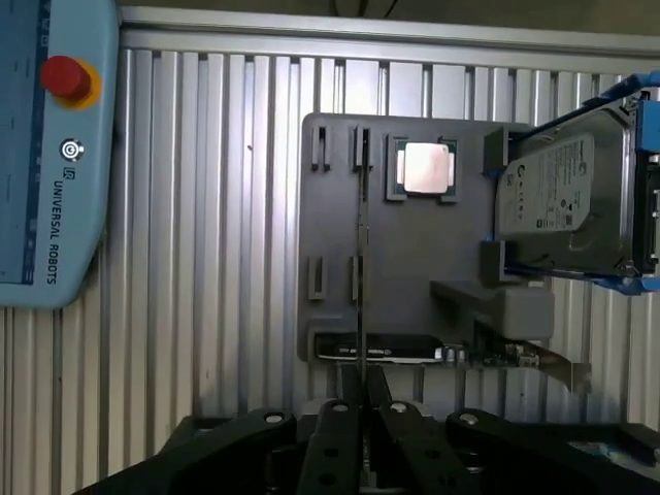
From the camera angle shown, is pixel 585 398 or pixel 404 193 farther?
pixel 585 398

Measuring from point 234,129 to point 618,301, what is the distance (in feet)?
1.29

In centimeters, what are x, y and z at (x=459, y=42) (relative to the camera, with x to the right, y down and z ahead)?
(11.9, -19.2, 36.9)

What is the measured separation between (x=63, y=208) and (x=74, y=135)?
0.185 feet

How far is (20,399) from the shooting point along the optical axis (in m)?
0.35

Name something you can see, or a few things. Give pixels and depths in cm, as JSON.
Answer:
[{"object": "ram", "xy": [360, 237], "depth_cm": 35.3}, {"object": "teach pendant", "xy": [52, 154], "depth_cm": 30.6}, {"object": "grey holder", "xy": [339, 207], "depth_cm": 35.4}, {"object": "grey hard drive", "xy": [566, 197], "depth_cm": 26.3}, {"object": "square processor", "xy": [423, 168], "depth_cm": 34.4}]

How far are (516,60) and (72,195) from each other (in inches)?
15.60

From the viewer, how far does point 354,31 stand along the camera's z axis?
35.8 centimetres

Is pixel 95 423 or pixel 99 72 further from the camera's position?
pixel 95 423

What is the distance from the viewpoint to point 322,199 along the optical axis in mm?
353

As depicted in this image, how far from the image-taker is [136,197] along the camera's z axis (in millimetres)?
351

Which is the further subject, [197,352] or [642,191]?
[197,352]

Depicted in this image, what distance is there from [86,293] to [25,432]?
5.20 inches

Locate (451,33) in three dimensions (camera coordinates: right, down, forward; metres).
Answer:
(0.110, -0.198, 0.364)

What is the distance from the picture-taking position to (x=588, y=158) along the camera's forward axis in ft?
0.80

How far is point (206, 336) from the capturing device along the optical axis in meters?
0.36

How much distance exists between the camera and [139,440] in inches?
13.97

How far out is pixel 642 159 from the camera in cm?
21.6
